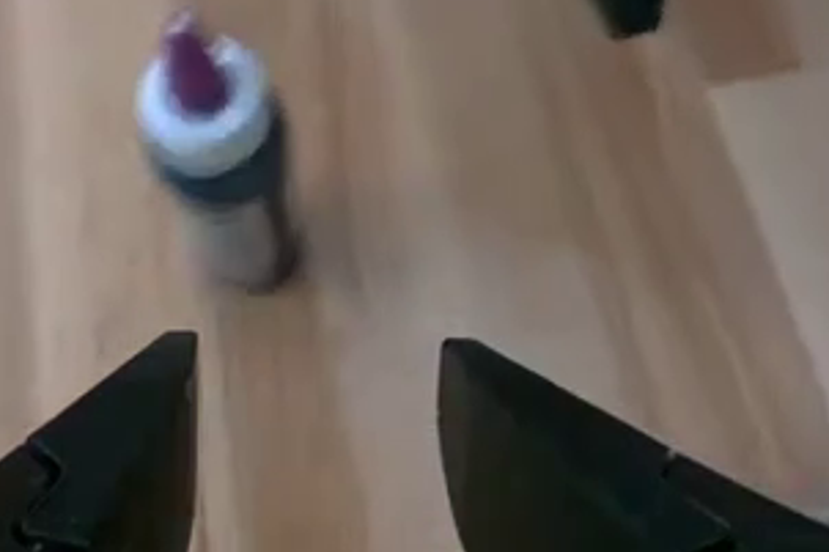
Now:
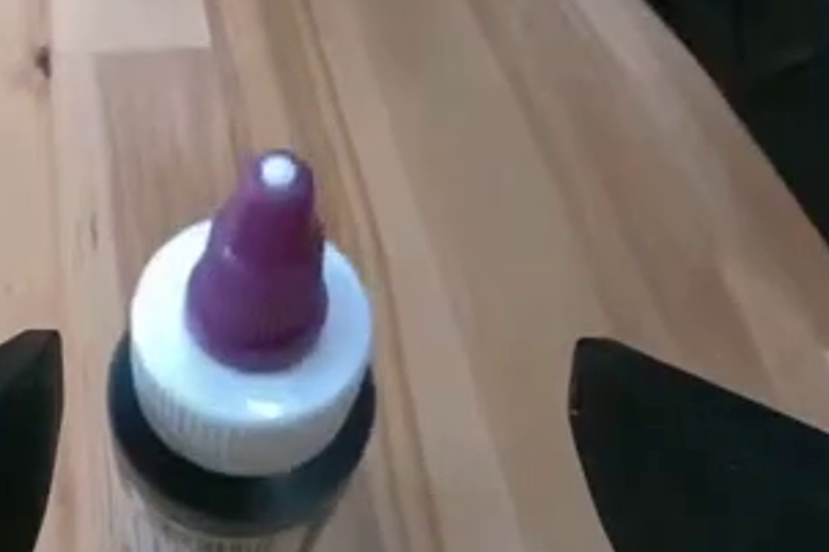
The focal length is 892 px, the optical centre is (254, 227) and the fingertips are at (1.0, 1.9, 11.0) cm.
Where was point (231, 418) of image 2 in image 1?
[192, 147]
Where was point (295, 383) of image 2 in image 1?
[218, 125]
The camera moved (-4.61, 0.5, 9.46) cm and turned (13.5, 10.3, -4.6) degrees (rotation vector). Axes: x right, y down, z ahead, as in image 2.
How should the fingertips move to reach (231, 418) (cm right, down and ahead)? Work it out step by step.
Match in image 1: (192, 147)
Lens distortion: small
Corrected for the turn = (192, 147) rotated by (-13.5, -10.3, 4.6) degrees = (24, 348)
Disparity in x = 24 - 231 = -207 px
Pixels from centre = 24 - 254 = -230 px
Depth = (focal length * move right - pixels from centre * move ahead) / disparity = (892 * (-4.61) - (-230) * 9.46) / (-207) = (-4112.12 - (-2175.8)) / (-207) = -1936.32 / (-207) = 9.4 cm
Right of the camera = (x - centre x) * depth / focal length = (231 - 254) * 9.4 / 892 = -0.2 cm
Down from the camera = (y - centre y) * depth / focal length = (418 - 227) * 9.4 / 892 = 2.0 cm
Offset = (right, down, depth) - fingertips = (-0.2, 2.0, 9.4) - (1.0, 1.9, 11.0) = (-1.2, 0.1, -1.6) cm
If I closed now, would that point be between the fingertips? yes
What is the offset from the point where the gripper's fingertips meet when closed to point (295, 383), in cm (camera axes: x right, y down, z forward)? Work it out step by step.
Match in image 1: (218, 125)
Lens distortion: small
Corrected for the turn = (218, 125) rotated by (-13.5, -10.3, 4.6) degrees = (54, 327)
Disparity in x = 54 - 295 = -241 px
Pixels from centre = 54 - 254 = -200 px
Depth = (focal length * move right - pixels from centre * move ahead) / disparity = (892 * (-4.61) - (-200) * 9.46) / (-241) = (-4112.12 - (-1892)) / (-241) = -2220.12 / (-241) = 9.2 cm
Right of the camera = (x - centre x) * depth / focal length = (295 - 254) * 9.2 / 892 = 0.4 cm
Down from the camera = (y - centre y) * depth / focal length = (383 - 227) * 9.2 / 892 = 1.6 cm
Offset = (right, down, depth) - fingertips = (0.4, 1.6, 9.2) - (1.0, 1.9, 11.0) = (-0.6, -0.3, -1.8) cm
If I closed now, would that point be between the fingertips? yes
